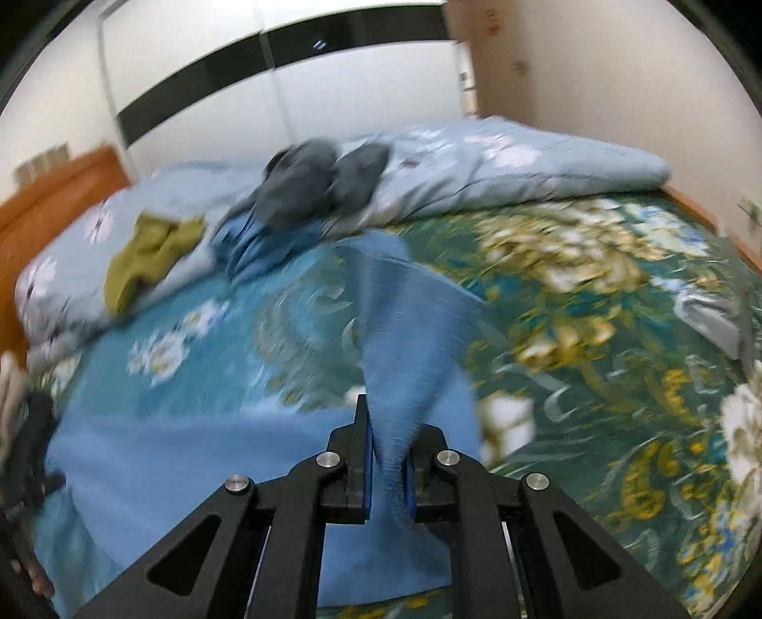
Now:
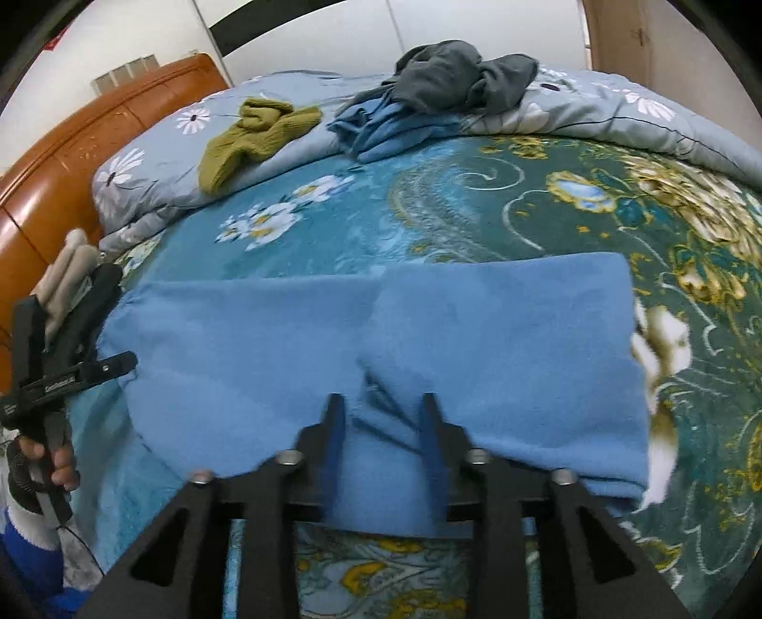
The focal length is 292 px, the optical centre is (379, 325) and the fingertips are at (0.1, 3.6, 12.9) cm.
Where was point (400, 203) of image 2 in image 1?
[262, 336]
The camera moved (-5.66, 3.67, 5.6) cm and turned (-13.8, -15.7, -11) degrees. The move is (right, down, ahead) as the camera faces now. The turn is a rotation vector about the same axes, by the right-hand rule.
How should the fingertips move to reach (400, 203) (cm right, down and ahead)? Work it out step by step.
In image 1: (262, 336)
Lens distortion: too large to triangulate
Depth by eye: about 27.2 cm
Right of the camera: about 2.1 cm
Down from the camera: about -12.1 cm
Offset = (right, down, depth) - fingertips = (2.1, -12.1, 27.2) - (0.1, 3.6, 12.9) = (2.0, -15.7, 14.3) cm
Between the fingers? no
